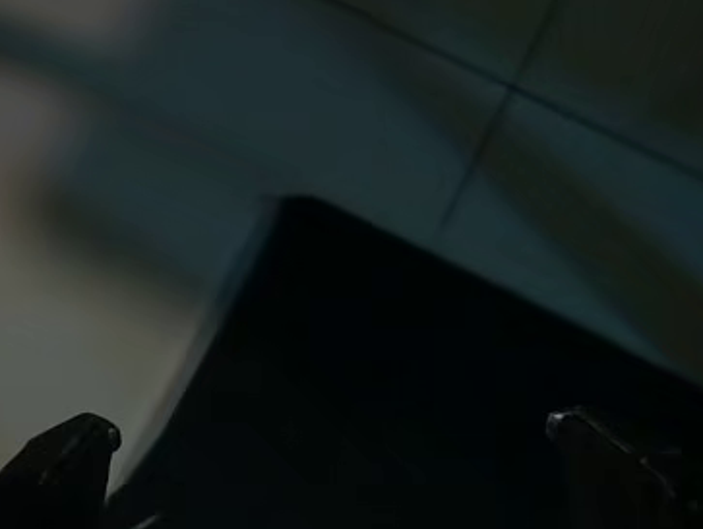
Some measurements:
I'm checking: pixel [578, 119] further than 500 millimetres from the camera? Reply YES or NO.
YES
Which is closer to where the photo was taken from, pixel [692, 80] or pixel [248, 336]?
pixel [248, 336]
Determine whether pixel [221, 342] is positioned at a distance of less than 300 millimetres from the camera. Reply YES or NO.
NO
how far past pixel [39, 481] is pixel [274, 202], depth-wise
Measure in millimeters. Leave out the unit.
658
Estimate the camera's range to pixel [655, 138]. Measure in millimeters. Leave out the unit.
858
